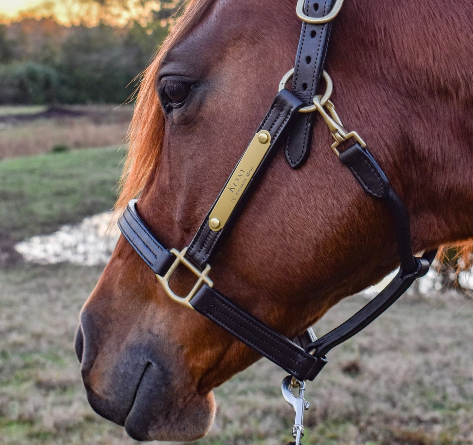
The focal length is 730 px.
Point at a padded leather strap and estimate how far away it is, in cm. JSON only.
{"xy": [277, 132], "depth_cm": 72.7}
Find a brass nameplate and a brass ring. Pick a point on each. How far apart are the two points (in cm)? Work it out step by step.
Brass nameplate: at (240, 180), depth ~ 74.2 cm
Brass ring: at (323, 96), depth ~ 71.7 cm
Offset across the image ~ 11.4 cm
Depth offset = 74.2 - 71.7 = 2.5 cm
Straight-line distance = sqrt(offset across the image**2 + depth offset**2) = sqrt(11.4**2 + 2.5**2) = 11.7 cm
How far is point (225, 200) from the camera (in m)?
0.75
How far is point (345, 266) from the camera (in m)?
0.76
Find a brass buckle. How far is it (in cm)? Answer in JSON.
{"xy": [191, 268], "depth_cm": 77.8}
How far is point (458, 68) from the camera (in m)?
0.71
